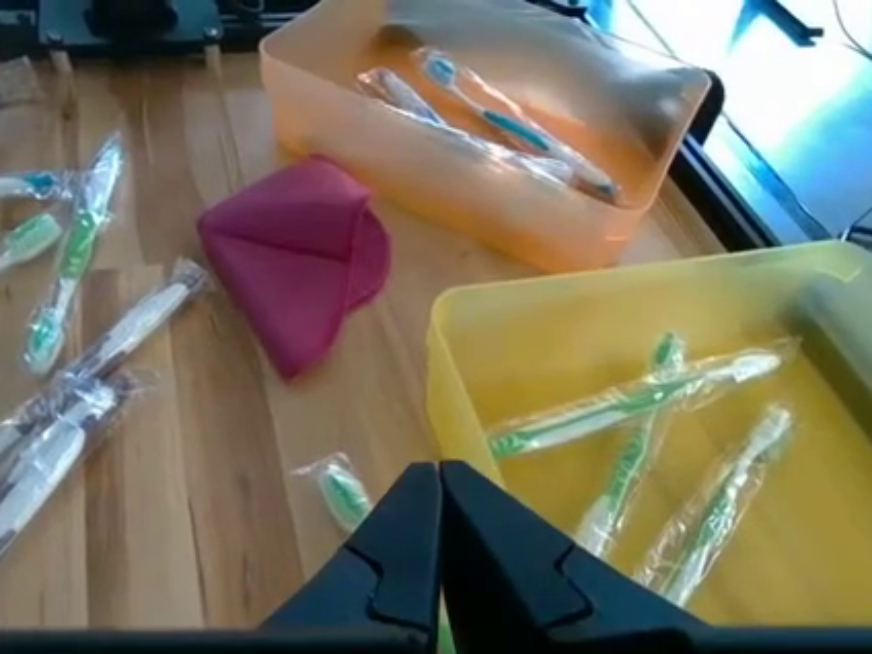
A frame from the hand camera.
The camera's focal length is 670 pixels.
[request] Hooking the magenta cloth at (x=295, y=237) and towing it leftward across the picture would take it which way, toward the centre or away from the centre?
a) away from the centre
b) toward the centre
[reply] a)
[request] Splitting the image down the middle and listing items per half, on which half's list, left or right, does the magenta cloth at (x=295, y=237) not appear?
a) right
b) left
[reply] a)
